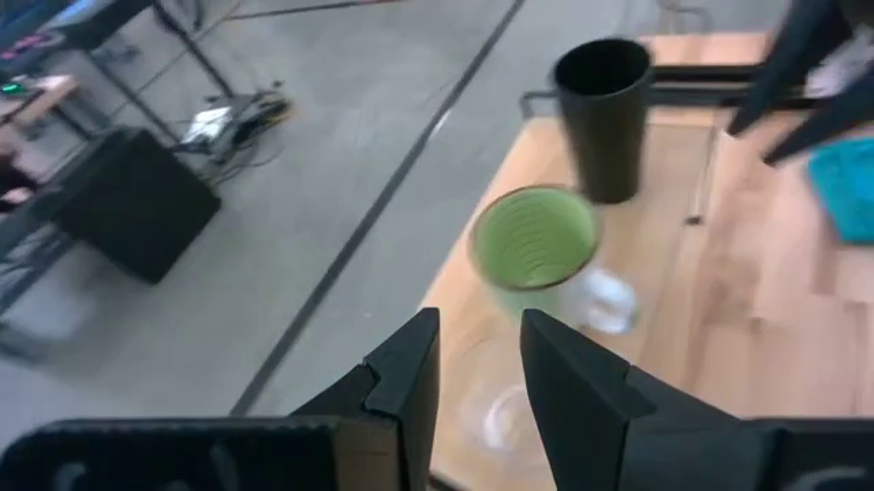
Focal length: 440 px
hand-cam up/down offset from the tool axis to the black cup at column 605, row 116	up 4 centimetres
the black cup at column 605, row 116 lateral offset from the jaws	right 12 centimetres
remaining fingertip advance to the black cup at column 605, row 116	26 centimetres
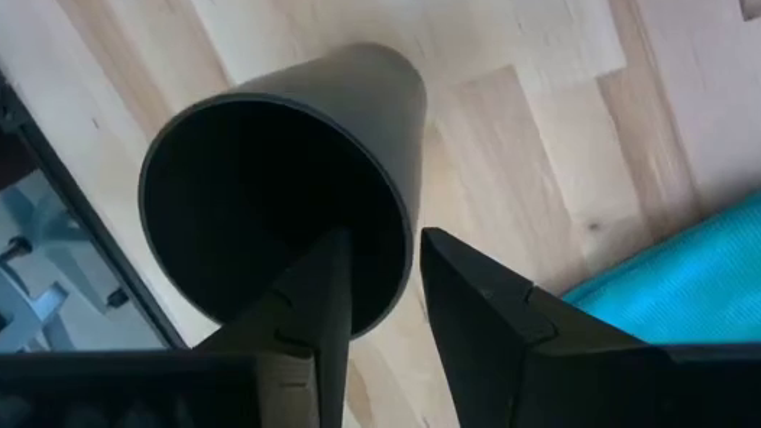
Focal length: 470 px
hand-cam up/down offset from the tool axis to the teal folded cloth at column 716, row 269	down 6 centimetres
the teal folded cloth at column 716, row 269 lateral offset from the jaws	right 16 centimetres
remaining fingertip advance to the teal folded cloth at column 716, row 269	9 centimetres
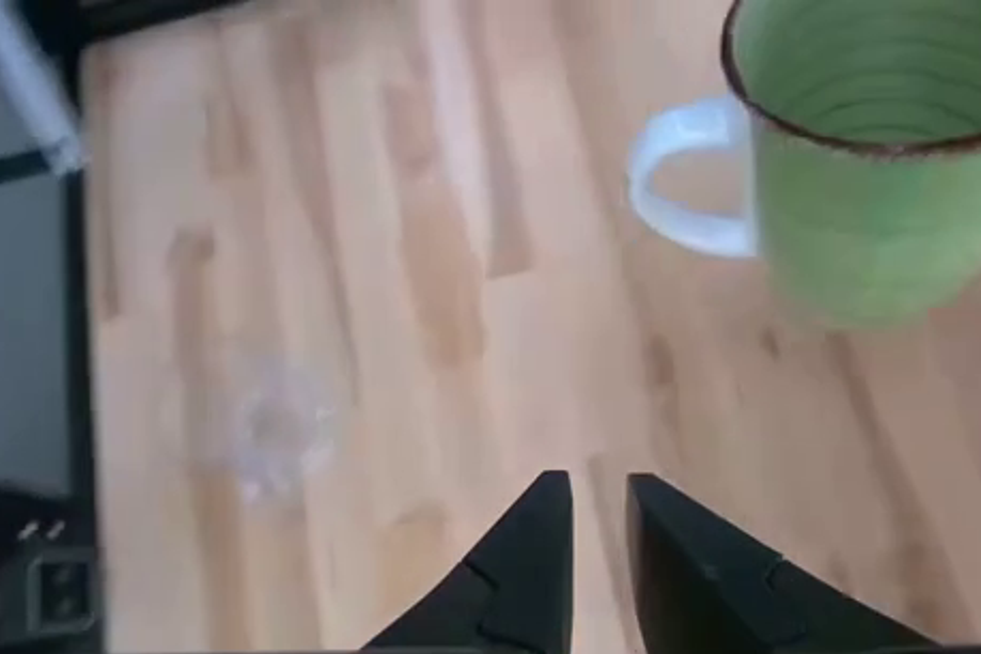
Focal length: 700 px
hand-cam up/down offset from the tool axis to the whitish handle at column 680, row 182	up 2 centimetres
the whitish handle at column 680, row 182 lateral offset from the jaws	right 8 centimetres
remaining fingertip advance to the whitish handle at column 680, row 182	38 centimetres
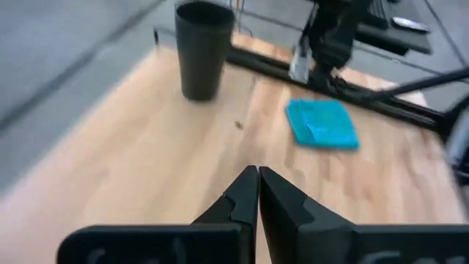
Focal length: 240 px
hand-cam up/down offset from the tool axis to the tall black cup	up 6 centimetres
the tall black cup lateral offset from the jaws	left 5 centimetres
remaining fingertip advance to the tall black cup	21 centimetres
